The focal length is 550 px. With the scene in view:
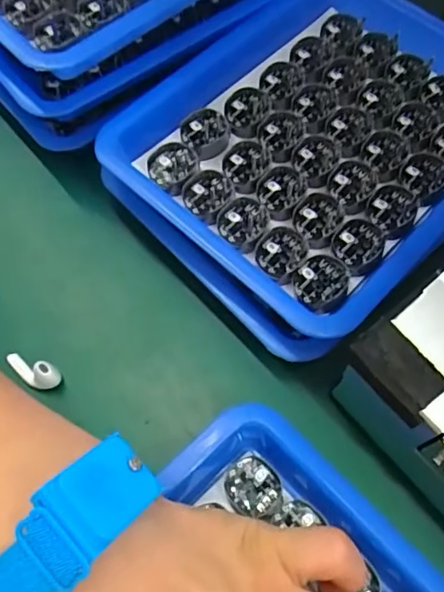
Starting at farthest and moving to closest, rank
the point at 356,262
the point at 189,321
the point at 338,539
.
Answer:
the point at 189,321
the point at 356,262
the point at 338,539

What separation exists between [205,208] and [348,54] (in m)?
0.142

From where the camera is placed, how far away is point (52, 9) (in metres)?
0.312

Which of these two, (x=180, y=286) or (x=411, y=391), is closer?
(x=411, y=391)

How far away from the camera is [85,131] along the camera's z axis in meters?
0.340

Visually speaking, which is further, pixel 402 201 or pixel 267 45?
pixel 267 45

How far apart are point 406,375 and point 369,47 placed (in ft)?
0.741

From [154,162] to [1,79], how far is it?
107 mm

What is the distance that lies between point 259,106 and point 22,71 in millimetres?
137

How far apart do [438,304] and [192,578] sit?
0.463ft

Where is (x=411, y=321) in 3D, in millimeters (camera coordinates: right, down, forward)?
(78, 10, 224)

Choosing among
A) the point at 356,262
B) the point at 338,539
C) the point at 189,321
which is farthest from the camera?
the point at 189,321

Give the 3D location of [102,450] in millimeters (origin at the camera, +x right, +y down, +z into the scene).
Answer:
(-39, 50, 183)

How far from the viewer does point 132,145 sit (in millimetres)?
313

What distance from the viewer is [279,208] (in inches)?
11.67

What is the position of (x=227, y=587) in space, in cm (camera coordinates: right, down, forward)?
(0.2, 9.8, 18.9)

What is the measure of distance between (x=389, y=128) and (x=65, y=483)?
25.4 centimetres

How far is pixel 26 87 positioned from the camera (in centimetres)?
32.8

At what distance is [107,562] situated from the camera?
17.7 centimetres

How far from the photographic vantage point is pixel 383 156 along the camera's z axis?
306 mm

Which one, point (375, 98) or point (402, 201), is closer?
point (402, 201)

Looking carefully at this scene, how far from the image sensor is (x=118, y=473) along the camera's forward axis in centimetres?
18.2

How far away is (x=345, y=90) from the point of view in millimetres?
323
